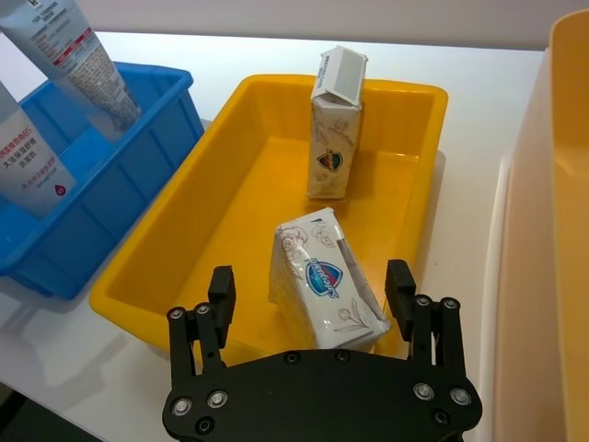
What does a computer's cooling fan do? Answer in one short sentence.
It moves air through the computer to keep its parts from overheating.
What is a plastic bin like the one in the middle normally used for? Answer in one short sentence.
It is normally used for holding and sorting items.
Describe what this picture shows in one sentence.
A black two-fingered gripper is positioned over a yellow bin holding two pale packages with shield-shaped logos, with a blue basket of tubes to the left on a white surface.
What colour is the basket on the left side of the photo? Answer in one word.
Blue
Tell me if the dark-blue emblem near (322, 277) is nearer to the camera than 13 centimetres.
No
